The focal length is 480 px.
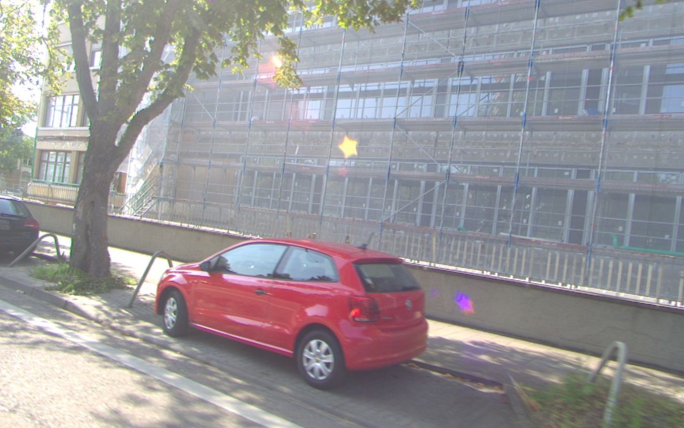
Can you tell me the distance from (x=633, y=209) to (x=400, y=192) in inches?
318

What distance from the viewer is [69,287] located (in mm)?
8090

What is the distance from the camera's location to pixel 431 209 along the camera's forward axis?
57.8 feet

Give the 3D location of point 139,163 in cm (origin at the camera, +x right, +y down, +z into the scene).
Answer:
(-1101, -266, 2766)

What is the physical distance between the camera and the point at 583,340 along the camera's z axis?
7506mm

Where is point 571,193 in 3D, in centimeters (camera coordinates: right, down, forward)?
(802, -68, 1614)

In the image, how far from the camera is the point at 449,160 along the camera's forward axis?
17346mm

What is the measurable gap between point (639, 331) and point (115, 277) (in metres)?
9.05

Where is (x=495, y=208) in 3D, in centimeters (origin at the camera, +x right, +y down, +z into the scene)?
(580, -20, 1765)

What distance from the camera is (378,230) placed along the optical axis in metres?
20.8

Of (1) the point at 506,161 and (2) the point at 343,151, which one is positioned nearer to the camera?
(1) the point at 506,161

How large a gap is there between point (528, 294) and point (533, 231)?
25.7 ft

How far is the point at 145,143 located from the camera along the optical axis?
89.6 ft

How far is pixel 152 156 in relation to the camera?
2694 centimetres

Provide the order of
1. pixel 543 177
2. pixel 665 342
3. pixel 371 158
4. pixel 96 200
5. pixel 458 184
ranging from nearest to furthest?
pixel 665 342 → pixel 96 200 → pixel 543 177 → pixel 458 184 → pixel 371 158

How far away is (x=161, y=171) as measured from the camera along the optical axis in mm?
27494

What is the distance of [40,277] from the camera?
8.80 m

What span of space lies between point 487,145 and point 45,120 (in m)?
37.0

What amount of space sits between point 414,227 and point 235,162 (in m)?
12.6

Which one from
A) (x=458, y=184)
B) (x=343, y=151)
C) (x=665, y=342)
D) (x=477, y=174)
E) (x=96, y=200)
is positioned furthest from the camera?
(x=343, y=151)

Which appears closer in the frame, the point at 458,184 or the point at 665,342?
the point at 665,342

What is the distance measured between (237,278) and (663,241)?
1278 centimetres

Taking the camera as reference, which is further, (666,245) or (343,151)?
(343,151)
